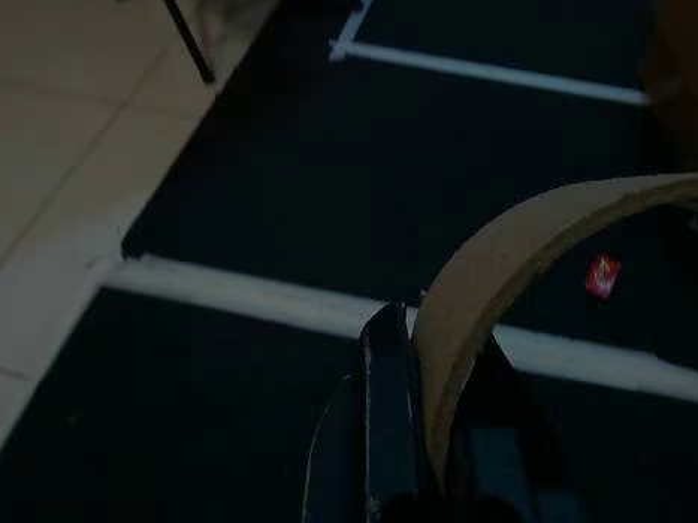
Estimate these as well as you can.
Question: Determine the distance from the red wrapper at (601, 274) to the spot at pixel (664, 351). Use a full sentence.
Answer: The vector from the red wrapper at (601, 274) to the spot at pixel (664, 351) has a length of 143 millimeters.

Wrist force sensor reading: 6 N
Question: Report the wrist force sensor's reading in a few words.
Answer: 6 N

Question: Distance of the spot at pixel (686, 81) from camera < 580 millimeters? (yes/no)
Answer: no

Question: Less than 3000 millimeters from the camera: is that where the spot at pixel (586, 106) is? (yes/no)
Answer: yes

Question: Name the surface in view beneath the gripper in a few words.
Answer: Dark mat with white stripes

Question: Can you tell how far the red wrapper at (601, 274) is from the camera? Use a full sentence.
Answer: Along the camera's viewing axis, the red wrapper at (601, 274) is 932 millimeters out.

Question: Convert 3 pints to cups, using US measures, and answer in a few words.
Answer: 6 cups

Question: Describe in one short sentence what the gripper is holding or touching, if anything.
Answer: The gripper is holding a curved, tan band that looks like cardboard.

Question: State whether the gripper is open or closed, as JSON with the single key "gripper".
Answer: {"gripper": "closed"}

